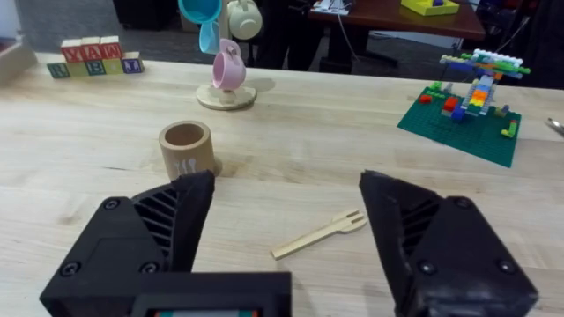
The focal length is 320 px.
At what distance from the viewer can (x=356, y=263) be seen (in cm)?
31.7

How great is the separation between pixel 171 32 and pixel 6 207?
302.5 centimetres

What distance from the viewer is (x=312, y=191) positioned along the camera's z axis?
390mm

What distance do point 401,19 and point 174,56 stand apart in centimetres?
193.6

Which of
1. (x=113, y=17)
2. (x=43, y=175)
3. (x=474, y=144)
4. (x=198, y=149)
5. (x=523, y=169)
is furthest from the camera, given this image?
(x=113, y=17)

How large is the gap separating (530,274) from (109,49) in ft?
2.241

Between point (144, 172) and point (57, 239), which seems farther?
point (144, 172)

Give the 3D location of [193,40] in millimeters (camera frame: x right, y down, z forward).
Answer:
(-820, -1007, 2863)

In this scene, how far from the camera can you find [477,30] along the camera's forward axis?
1192 mm

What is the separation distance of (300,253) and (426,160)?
0.232m

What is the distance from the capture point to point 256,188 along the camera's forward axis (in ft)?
1.278

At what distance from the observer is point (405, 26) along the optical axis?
1.227 metres

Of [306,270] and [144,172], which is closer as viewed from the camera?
[306,270]

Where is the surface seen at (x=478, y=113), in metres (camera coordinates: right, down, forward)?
(0.254, -0.054, 0.424)

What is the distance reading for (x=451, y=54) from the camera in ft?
9.070

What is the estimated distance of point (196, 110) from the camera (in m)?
0.518

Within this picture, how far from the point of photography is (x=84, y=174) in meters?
0.398

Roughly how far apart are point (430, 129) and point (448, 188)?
126 mm

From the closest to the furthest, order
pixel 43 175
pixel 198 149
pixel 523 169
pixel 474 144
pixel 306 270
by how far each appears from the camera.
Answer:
pixel 306 270 < pixel 198 149 < pixel 43 175 < pixel 523 169 < pixel 474 144

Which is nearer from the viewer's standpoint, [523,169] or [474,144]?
[523,169]

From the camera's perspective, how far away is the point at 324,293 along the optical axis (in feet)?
0.958

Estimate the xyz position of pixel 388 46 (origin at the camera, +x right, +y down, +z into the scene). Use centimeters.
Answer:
(89.3, -94.2, 281.1)

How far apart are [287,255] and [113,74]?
498mm
